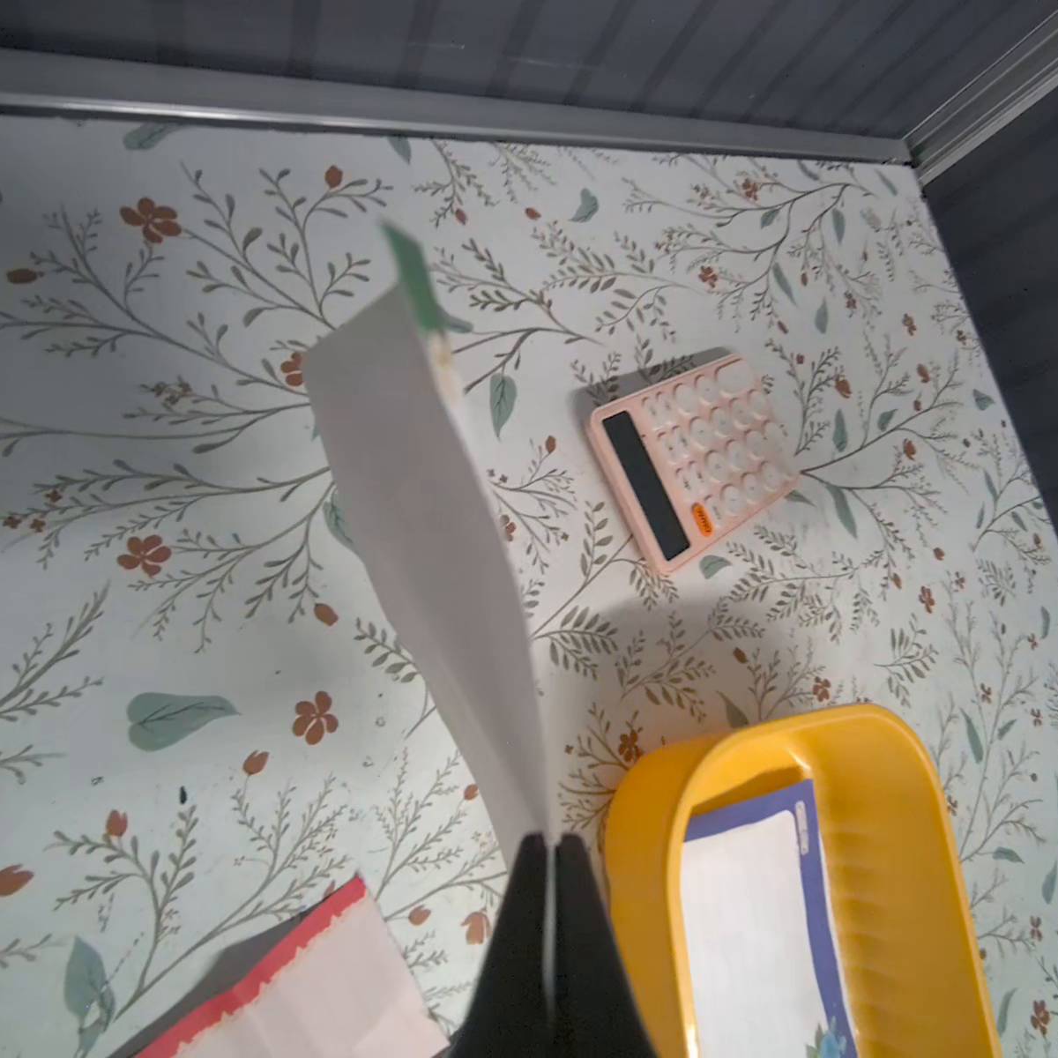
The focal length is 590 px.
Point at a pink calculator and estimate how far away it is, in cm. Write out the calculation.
Position in the image: (693, 453)
Edges: (661, 383), (731, 531)
Size in the image = √((731 − 661)² + (531 − 383)²) = 164 px
Physical size ≈ 8.4 cm
Distance from the camera = focal length × physical size / size in the image = 590 × 8.4 / 164 = 30.2 cm
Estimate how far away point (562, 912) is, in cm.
7.5
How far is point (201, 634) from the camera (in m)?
0.211
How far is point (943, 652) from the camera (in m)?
0.407
